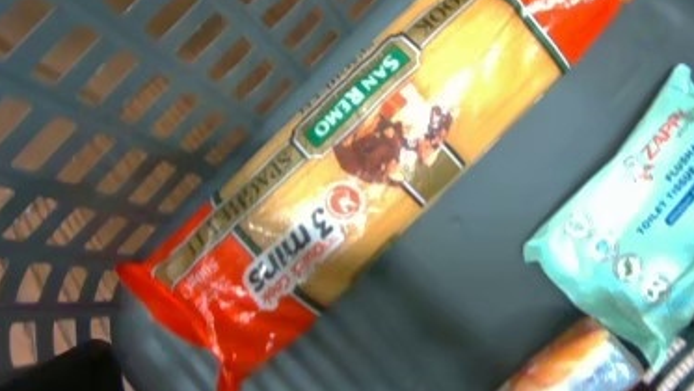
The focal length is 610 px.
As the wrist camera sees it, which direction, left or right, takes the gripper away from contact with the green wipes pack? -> Left.
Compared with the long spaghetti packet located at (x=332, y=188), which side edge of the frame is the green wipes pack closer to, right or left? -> Right.
